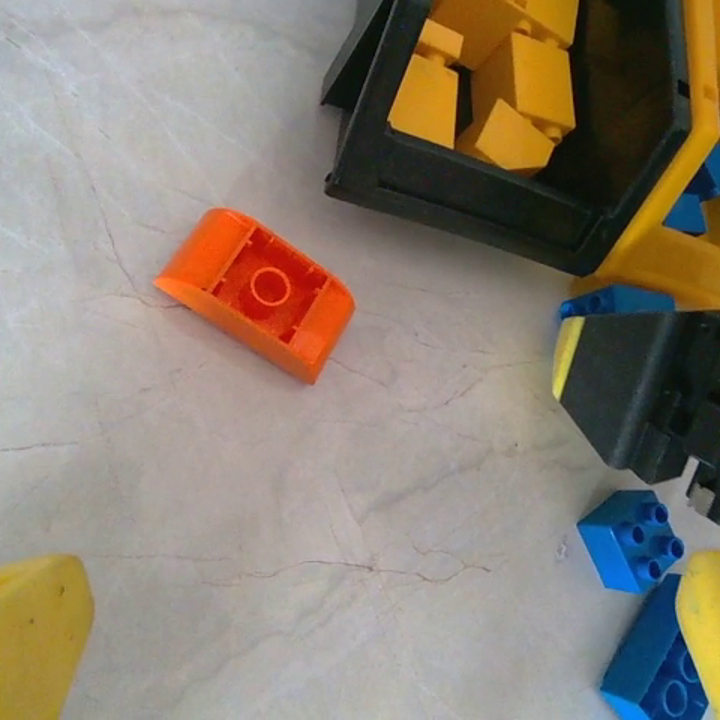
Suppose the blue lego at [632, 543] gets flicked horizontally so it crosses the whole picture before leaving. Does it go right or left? left
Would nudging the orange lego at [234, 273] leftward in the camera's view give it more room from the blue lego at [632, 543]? yes
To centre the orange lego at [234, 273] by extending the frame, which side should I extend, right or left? left
